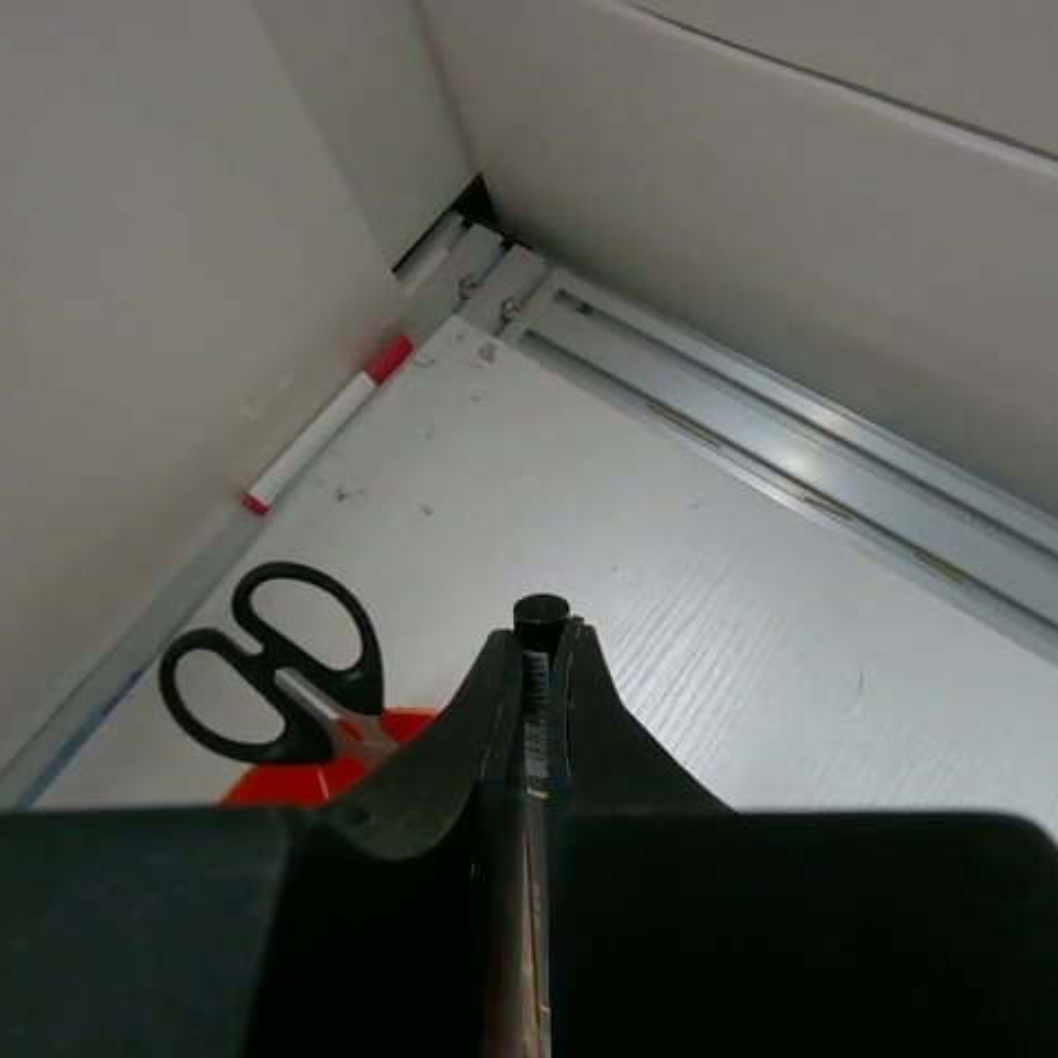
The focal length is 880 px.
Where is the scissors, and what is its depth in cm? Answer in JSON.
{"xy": [314, 737], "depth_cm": 27.5}
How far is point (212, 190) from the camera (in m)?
0.340
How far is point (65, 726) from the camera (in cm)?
40.4
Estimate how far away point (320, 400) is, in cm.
45.4
